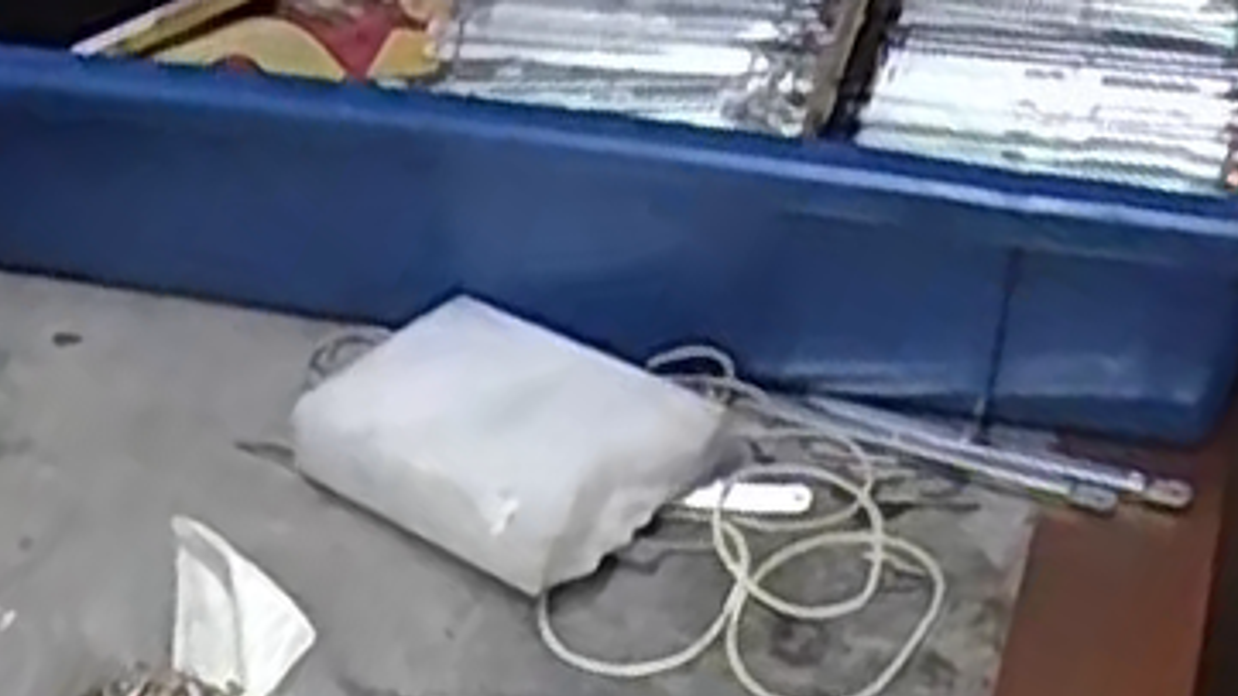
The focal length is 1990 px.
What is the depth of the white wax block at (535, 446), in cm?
46.2
